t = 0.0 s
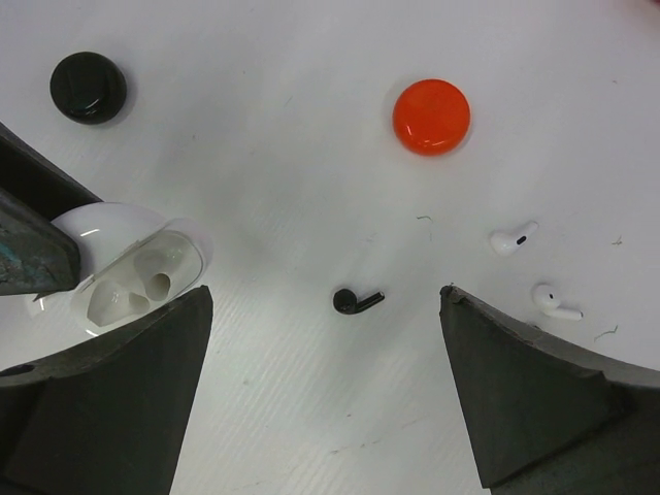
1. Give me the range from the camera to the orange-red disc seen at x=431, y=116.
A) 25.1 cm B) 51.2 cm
A
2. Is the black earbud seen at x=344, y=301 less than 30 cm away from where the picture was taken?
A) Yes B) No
A
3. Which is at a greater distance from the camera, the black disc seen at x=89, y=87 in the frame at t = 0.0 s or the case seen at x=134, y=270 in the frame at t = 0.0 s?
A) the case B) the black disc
B
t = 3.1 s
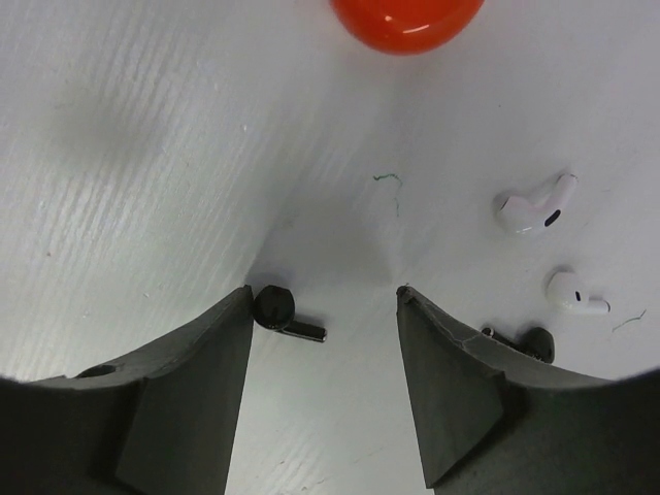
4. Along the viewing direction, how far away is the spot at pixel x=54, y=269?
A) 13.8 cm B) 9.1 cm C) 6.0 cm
A
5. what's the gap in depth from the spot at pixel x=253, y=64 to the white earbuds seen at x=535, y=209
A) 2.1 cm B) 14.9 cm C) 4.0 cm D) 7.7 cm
A
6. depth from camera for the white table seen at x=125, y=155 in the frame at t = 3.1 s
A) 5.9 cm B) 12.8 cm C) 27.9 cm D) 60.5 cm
B
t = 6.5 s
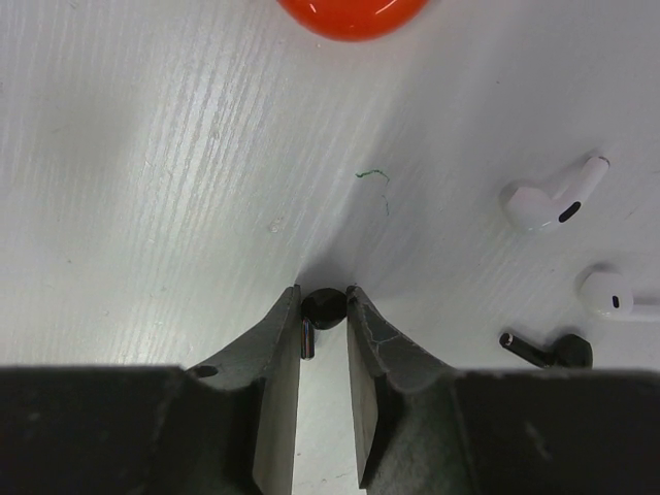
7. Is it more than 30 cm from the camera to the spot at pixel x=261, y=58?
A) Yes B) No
B
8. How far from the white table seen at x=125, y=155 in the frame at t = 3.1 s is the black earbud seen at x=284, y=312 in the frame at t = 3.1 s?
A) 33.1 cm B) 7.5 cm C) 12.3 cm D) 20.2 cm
B
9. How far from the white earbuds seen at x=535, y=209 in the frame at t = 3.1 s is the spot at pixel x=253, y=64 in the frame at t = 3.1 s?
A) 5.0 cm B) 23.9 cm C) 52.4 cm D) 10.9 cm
D
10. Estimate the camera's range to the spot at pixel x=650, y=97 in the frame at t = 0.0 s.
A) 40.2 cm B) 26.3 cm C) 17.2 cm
B
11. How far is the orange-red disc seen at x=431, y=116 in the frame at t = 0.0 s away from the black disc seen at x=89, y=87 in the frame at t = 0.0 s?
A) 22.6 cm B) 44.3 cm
A
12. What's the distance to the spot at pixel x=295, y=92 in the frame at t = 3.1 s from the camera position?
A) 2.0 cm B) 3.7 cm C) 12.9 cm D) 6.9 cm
C
